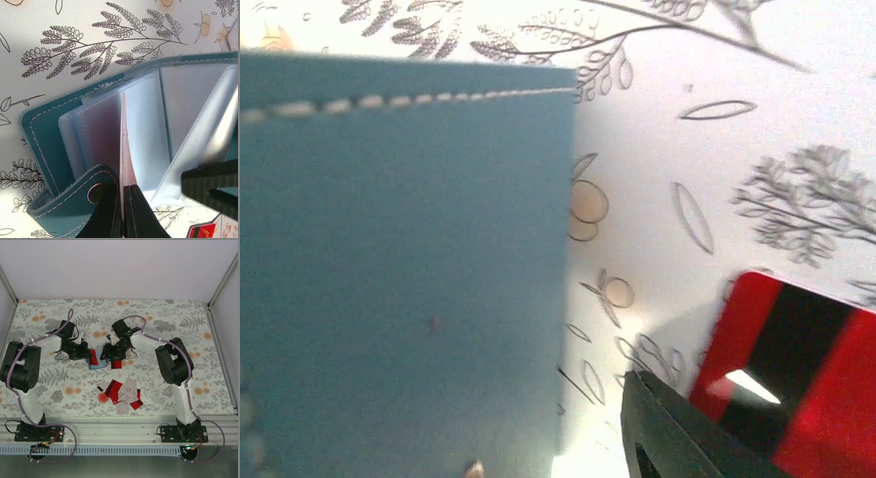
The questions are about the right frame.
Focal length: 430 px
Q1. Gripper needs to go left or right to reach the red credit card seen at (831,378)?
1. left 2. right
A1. 2

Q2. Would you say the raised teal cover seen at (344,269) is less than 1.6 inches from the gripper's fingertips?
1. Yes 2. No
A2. 2

